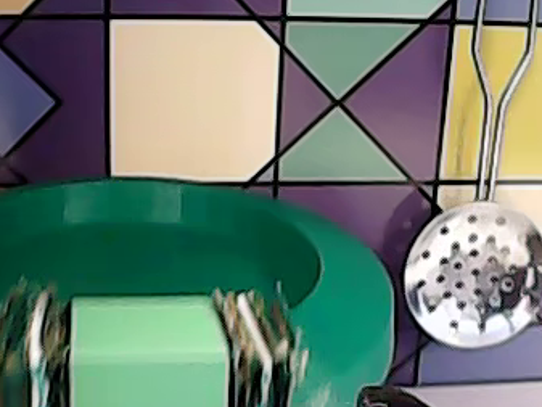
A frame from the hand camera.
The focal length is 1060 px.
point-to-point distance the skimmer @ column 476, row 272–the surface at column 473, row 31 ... 8 cm
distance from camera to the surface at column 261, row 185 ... 35 cm
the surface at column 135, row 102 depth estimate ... 33 cm
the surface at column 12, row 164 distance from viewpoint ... 33 cm
